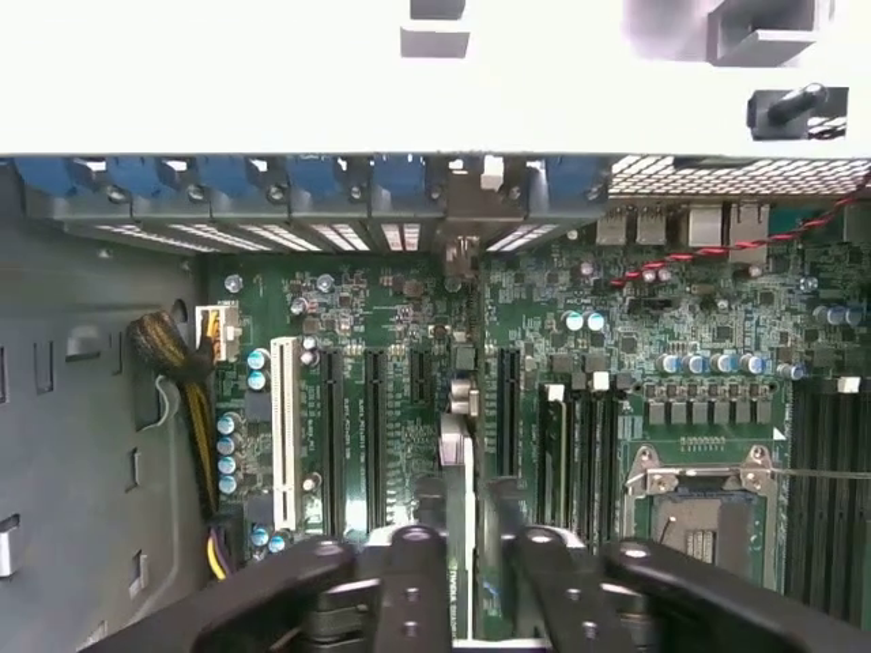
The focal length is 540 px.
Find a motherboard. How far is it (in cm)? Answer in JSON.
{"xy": [660, 404], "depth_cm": 24.7}
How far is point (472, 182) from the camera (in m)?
0.136
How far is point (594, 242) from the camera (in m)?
0.241
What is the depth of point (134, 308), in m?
0.190
